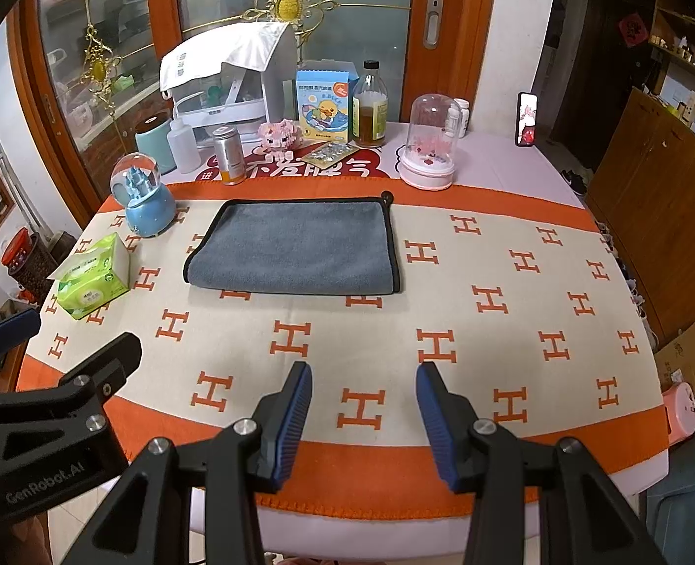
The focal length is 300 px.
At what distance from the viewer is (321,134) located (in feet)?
2.093

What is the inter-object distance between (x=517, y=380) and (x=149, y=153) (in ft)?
2.707

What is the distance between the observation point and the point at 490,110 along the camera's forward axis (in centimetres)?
65.8

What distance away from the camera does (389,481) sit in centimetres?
25.2

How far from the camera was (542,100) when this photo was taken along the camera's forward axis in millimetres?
2144

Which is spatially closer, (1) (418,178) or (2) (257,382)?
(2) (257,382)

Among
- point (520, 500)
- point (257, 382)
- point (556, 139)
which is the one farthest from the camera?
point (556, 139)

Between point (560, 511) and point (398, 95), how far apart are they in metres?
0.908

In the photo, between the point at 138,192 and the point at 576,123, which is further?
the point at 576,123

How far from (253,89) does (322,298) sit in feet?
1.687

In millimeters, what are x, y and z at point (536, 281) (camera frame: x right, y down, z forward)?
(291, -4, 399)

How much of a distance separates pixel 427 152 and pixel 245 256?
35.4 cm

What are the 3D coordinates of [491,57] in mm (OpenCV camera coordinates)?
(355, -575, 540)

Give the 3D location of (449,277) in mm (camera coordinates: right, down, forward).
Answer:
(142, -8, 404)

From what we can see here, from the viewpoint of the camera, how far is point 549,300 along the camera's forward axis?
378 mm

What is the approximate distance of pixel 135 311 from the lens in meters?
0.373

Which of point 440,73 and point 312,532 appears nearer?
point 312,532

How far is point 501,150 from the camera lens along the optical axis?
653 mm

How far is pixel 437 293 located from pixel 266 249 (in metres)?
0.246

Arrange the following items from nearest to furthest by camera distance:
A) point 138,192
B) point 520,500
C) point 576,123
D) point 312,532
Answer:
point 520,500, point 312,532, point 138,192, point 576,123

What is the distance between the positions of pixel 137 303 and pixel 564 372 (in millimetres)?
621

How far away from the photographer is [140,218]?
1.396 ft

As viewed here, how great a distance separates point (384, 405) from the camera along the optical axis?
30.2 centimetres
